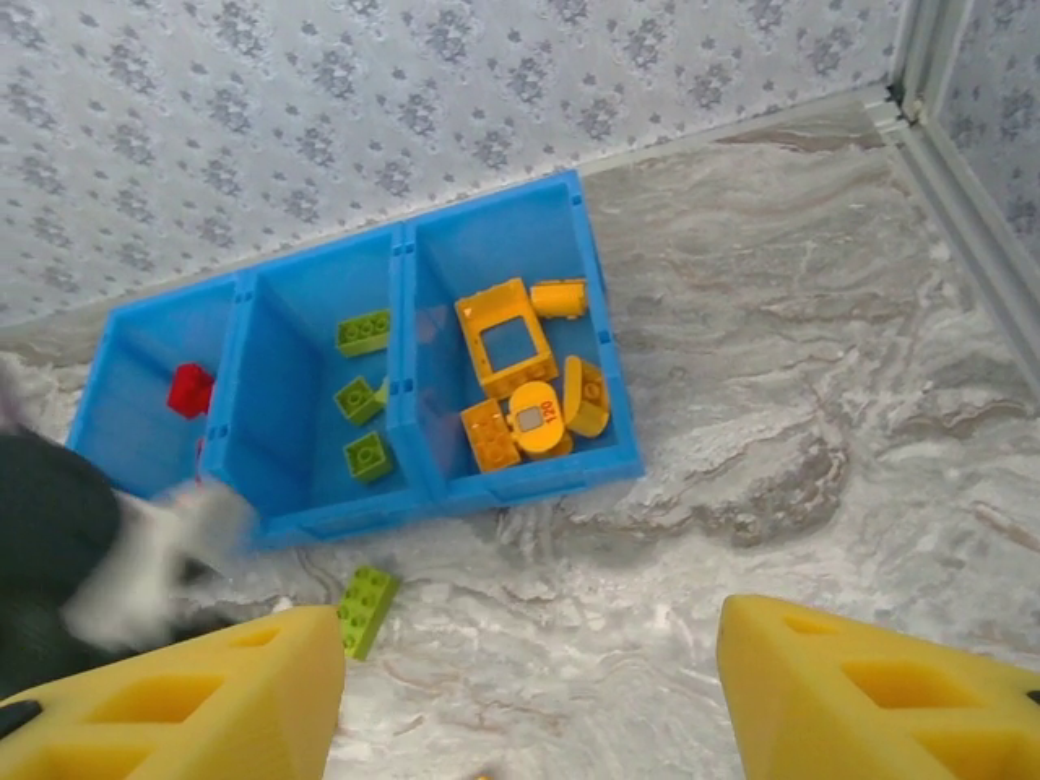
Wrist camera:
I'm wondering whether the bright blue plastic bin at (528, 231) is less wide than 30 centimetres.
yes
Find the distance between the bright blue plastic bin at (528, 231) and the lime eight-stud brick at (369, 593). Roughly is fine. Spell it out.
thirty-two centimetres
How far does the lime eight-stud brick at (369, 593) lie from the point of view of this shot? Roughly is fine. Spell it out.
forty-eight centimetres
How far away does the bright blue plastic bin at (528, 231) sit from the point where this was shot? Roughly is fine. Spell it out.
fifty-four centimetres
